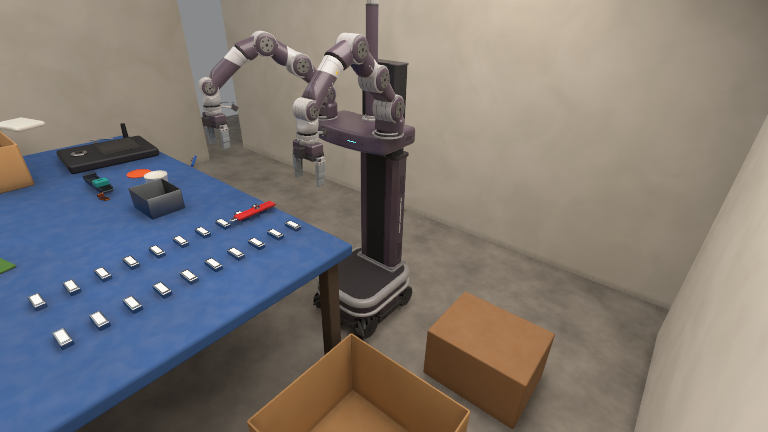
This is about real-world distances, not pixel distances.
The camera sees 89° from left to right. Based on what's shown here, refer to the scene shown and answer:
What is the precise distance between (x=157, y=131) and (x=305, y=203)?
65.19 inches

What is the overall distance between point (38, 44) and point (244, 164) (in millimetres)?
1789

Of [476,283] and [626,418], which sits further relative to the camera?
[476,283]

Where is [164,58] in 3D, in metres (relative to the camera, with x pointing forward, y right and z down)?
(3.533, -1.993, -1.430)

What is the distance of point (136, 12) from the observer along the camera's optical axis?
3.257 m

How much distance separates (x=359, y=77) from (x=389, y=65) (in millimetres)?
328

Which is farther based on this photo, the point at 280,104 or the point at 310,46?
the point at 280,104

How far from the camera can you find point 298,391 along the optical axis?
56.21 inches

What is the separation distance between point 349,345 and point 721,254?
1392mm

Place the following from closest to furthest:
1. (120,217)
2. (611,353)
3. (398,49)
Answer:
(120,217) → (611,353) → (398,49)

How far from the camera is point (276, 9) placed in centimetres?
339.0

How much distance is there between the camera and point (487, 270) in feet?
8.459

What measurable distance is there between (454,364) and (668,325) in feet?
3.516

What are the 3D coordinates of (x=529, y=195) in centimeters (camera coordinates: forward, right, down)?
(256.4, 95.8, -13.5)

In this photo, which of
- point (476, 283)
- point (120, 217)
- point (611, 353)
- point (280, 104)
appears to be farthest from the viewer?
point (280, 104)

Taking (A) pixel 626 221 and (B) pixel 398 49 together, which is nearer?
(A) pixel 626 221

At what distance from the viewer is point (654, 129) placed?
2005mm

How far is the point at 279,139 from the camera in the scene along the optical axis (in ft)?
13.329

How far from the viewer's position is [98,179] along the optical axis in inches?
69.98

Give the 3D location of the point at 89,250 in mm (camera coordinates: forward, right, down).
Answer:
(1383, -1046, 123)

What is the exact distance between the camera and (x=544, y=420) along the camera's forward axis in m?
1.659

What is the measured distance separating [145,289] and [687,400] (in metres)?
1.576

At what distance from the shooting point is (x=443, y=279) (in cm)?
248.4
